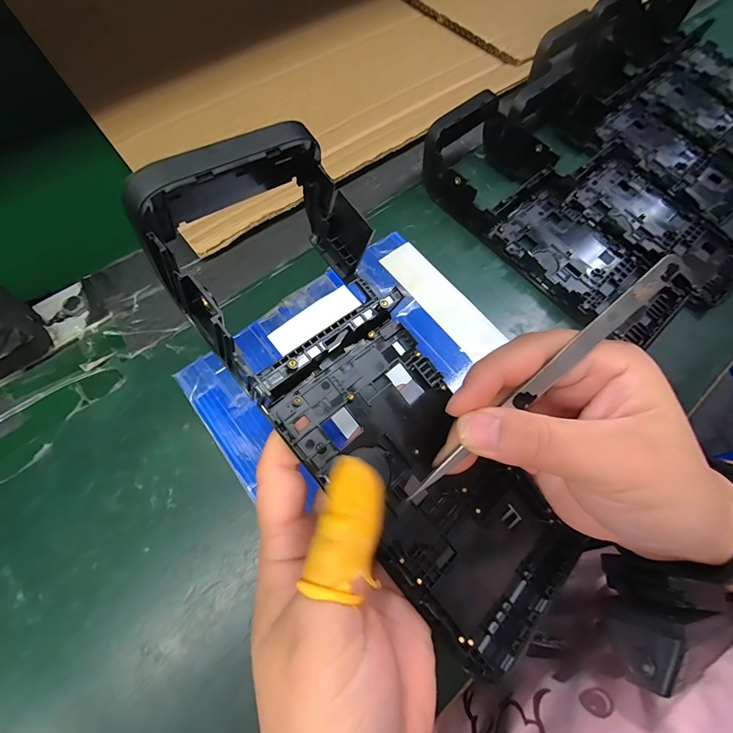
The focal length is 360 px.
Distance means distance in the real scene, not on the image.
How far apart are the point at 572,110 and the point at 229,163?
0.331 metres

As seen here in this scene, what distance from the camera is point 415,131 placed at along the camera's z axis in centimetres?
30.1

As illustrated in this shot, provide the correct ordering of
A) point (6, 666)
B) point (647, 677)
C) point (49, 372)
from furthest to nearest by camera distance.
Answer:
point (49, 372), point (6, 666), point (647, 677)

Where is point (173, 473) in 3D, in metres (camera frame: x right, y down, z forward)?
(-0.115, 0.064, 0.211)

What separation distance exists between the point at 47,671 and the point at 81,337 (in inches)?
7.19

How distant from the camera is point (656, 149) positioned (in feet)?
1.049

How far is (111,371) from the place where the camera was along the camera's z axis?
0.231 m

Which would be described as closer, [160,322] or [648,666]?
[648,666]

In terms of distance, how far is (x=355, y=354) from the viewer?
160 mm

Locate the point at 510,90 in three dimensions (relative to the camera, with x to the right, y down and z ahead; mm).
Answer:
(136, -261, 336)

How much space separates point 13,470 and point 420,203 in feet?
1.073

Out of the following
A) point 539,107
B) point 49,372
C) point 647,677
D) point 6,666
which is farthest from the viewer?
point 539,107

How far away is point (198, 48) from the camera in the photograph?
14.95 inches

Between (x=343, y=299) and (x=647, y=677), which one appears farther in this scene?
(x=343, y=299)

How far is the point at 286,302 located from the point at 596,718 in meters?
0.280

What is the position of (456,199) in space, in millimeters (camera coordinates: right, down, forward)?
(69, -128, 272)

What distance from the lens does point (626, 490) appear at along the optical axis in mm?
115

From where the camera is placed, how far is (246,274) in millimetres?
261

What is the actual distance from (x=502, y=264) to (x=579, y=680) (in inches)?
10.31

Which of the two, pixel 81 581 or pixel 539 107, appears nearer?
pixel 81 581

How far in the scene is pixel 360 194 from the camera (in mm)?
294

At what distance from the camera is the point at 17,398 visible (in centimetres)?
22.4

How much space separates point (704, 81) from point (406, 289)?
394 mm
